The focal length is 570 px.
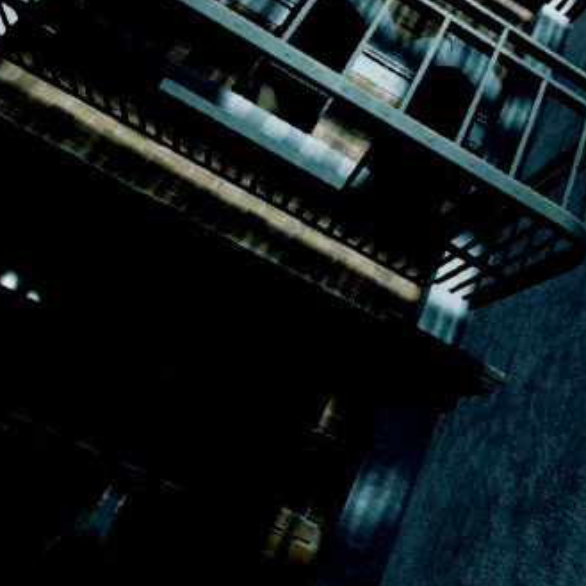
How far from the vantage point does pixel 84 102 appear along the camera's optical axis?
3.33 meters

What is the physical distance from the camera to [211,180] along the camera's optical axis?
133 inches

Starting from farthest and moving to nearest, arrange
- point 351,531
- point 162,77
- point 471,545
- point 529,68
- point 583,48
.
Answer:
point 583,48 → point 471,545 → point 351,531 → point 162,77 → point 529,68

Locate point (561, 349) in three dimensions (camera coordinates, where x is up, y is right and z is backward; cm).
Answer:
(-52, 242, -494)

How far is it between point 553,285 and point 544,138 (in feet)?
10.7

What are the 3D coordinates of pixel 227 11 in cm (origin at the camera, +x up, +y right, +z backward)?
(105, -25, -205)

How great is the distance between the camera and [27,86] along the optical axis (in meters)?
3.31

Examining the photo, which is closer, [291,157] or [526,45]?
[526,45]

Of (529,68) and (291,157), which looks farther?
(291,157)

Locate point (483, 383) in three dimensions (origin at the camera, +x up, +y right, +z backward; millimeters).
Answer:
(-482, 1035, -3072)

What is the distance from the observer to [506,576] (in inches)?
175

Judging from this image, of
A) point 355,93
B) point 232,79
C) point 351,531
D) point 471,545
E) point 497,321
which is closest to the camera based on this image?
point 355,93

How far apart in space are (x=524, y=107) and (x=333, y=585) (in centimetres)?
313

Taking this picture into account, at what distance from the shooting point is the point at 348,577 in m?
2.95

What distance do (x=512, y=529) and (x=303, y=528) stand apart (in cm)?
233

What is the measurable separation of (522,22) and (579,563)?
3.95 metres

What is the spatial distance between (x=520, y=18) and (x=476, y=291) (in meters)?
2.57

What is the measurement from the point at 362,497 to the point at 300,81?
2.60 m

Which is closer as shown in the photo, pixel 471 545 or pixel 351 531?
pixel 351 531

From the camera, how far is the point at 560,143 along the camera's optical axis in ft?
23.2

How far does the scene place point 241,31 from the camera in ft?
6.72

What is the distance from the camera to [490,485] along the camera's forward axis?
518 cm

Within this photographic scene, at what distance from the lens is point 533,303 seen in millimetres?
5843
